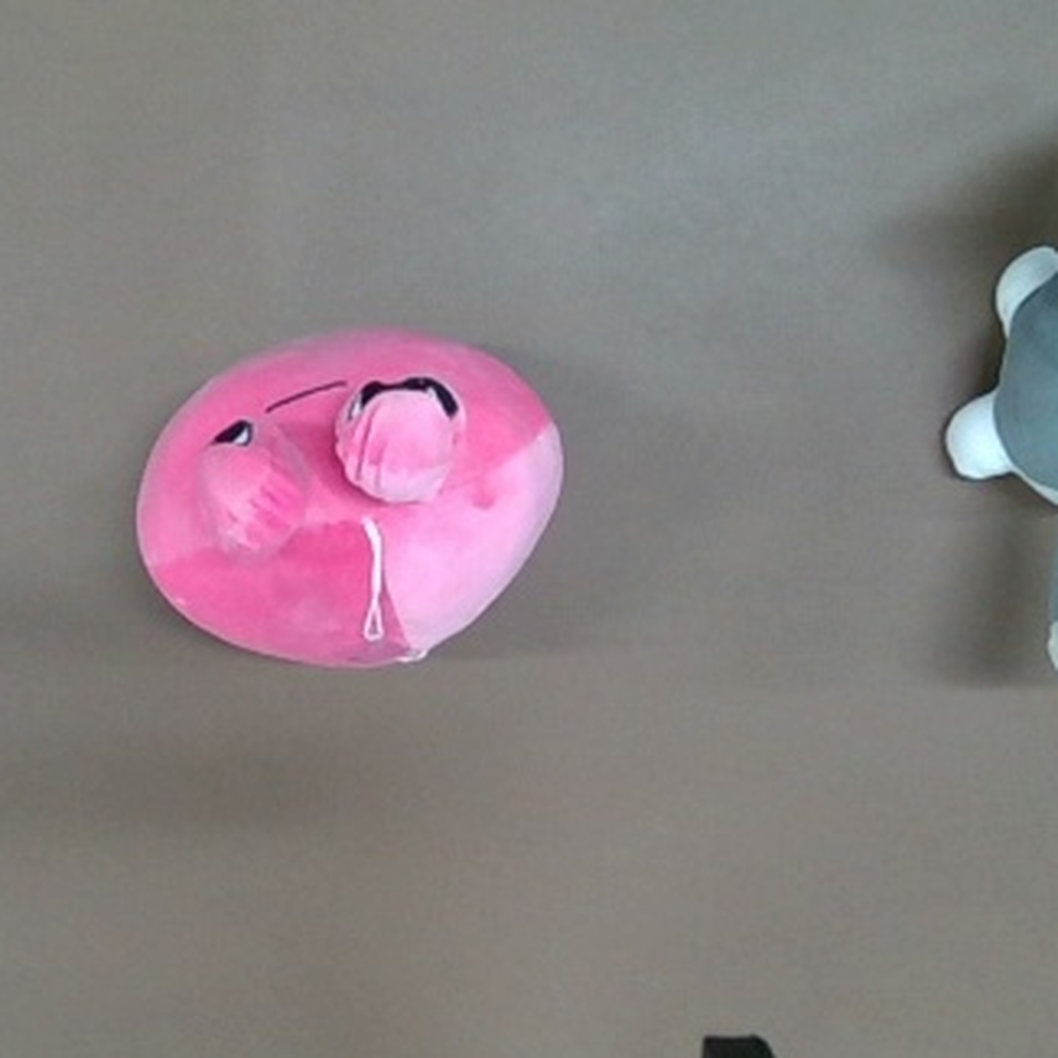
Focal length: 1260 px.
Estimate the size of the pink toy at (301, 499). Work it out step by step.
Physical size ≈ 17.9 cm
Edge pixels: (141, 499), (555, 499)
Apparent size = 555 - 141 = 414 px
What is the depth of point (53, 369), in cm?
63.5
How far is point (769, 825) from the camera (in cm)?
66.6
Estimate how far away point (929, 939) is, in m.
0.675
